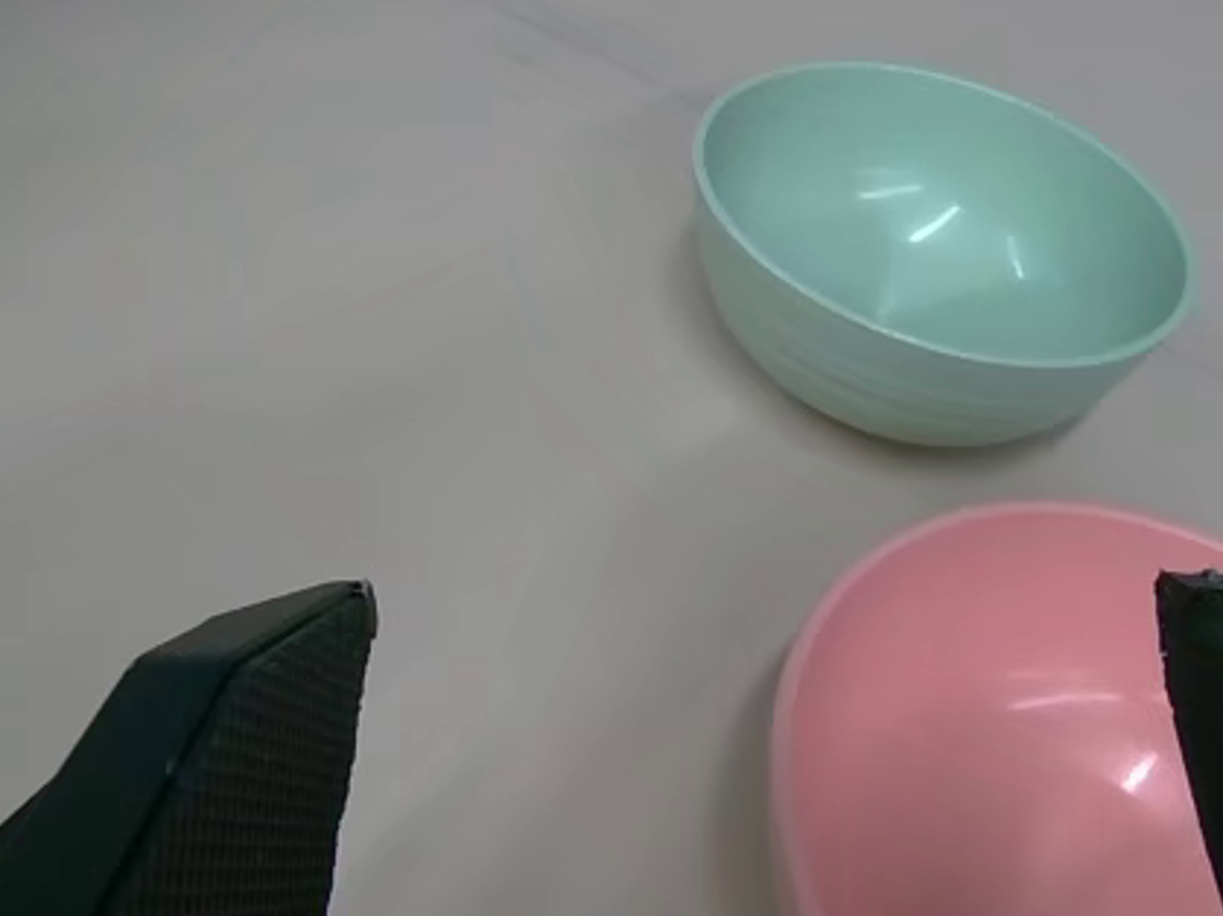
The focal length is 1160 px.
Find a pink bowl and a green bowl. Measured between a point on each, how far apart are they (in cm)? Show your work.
Pink bowl: at (1002, 894), depth: about 21.9 cm
Green bowl: at (935, 261), depth: about 34.4 cm
Offset in the image plane: about 14.7 cm
Depth offset = 34.4 - 21.9 = 12.5 cm
Straight-line distance = sqrt(offset in the image plane^2 + depth offset^2) = sqrt(14.7^2 + 12.5^2) = 19.3 cm
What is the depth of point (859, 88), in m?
0.34
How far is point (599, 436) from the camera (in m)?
0.29
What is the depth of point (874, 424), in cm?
29.1
